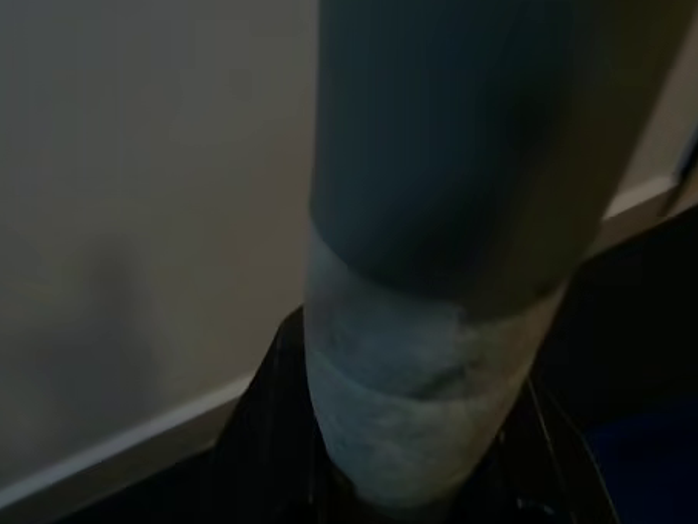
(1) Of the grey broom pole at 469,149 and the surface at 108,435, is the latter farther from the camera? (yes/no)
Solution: yes
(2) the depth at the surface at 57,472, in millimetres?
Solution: roughly 658 millimeters
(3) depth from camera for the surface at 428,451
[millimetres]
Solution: roughly 63 millimeters
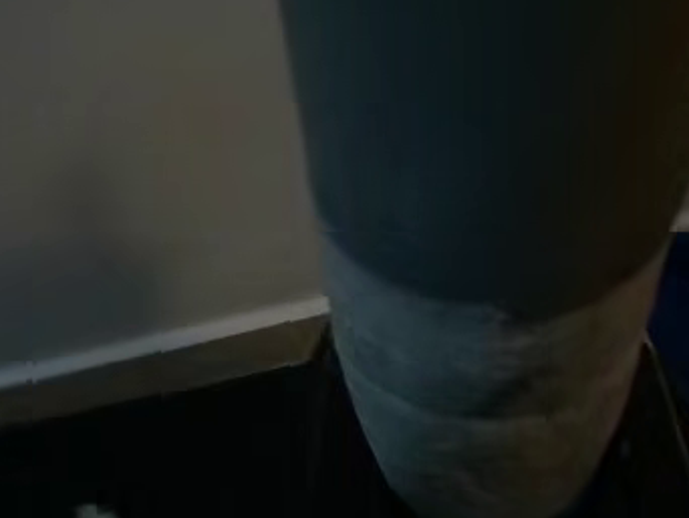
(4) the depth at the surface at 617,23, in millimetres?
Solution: roughly 46 millimeters
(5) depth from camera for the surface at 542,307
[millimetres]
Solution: roughly 54 millimeters
